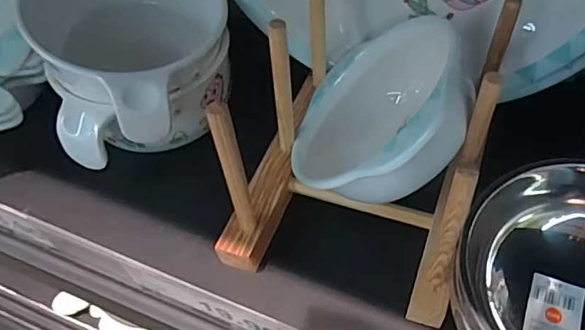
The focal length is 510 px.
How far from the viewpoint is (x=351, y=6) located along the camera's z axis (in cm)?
32.2

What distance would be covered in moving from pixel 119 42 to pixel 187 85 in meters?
0.070

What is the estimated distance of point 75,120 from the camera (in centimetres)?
30.7

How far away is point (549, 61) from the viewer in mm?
275

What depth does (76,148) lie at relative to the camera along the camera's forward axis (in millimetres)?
307

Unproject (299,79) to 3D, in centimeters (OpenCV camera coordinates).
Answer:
(0.6, -5.8, 35.1)

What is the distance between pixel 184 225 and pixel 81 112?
11.2 centimetres

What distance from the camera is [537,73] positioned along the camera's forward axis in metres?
0.283

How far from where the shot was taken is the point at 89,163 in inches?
12.32

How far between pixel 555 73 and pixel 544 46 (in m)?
0.019

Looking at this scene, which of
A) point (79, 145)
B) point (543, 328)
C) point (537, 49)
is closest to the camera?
point (543, 328)

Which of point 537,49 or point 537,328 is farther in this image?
point 537,49

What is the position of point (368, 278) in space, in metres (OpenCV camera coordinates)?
(0.052, 0.076, 0.332)

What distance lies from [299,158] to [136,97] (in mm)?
93

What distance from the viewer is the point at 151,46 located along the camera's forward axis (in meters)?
0.359

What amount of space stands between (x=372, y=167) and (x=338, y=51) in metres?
0.136

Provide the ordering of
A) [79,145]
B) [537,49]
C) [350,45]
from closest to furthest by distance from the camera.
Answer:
[537,49] < [79,145] < [350,45]

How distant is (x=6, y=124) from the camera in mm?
323

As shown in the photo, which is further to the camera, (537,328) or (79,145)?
(79,145)

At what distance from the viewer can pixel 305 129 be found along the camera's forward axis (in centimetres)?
31.9

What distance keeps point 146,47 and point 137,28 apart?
14mm

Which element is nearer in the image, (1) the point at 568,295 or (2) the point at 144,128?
(1) the point at 568,295

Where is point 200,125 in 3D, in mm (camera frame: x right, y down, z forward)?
(-58, -25, 345)
